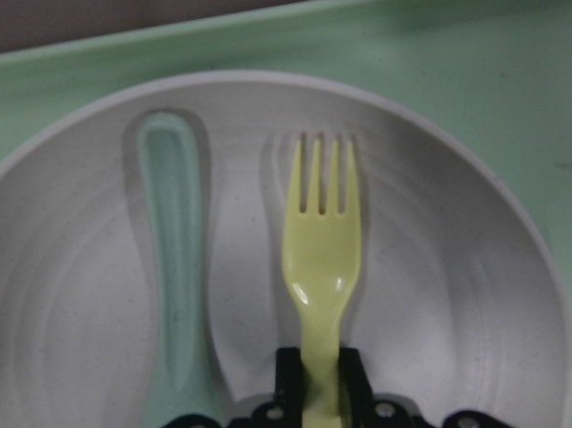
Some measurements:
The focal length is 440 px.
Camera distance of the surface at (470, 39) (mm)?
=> The camera is 141 mm from the surface at (470, 39).
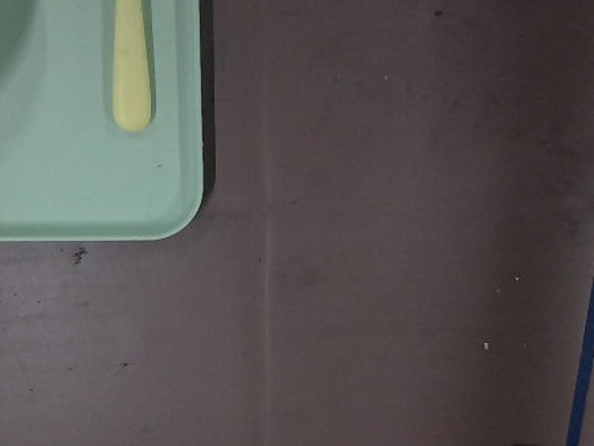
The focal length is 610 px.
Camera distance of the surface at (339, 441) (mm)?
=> The camera is 444 mm from the surface at (339, 441).
